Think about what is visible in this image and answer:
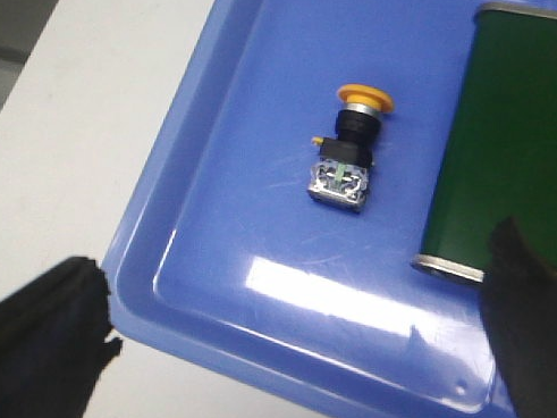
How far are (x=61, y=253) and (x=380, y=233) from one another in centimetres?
21.9

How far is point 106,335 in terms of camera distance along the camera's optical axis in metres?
0.12

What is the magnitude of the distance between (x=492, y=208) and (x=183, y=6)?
29.0 cm

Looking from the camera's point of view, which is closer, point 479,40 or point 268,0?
point 479,40

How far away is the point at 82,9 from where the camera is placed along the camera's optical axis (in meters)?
0.46

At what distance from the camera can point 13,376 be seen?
0.08m

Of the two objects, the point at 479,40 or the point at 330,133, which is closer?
the point at 479,40

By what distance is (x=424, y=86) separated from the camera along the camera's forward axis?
1.235ft

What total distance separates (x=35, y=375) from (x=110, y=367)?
296 mm

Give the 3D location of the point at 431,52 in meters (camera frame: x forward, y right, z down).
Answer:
(0.382, 0.107, -0.109)

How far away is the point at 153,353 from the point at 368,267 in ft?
0.47

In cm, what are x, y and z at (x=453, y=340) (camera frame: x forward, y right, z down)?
(32.9, 10.1, 7.5)

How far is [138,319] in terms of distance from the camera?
0.34 meters

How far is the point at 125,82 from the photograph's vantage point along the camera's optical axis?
42.7 cm

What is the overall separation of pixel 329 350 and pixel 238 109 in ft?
0.57

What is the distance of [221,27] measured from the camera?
1.268 feet

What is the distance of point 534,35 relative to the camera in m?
0.30

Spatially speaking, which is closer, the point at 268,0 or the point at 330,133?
the point at 330,133

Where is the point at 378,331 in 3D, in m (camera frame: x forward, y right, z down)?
(0.340, 0.060, 0.072)

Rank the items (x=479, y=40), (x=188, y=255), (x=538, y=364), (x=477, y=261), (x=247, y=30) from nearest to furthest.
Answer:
(x=538, y=364) → (x=477, y=261) → (x=479, y=40) → (x=188, y=255) → (x=247, y=30)

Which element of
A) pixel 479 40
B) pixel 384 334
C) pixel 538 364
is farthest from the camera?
pixel 384 334

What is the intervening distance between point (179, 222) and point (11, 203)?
0.443ft

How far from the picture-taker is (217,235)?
375mm
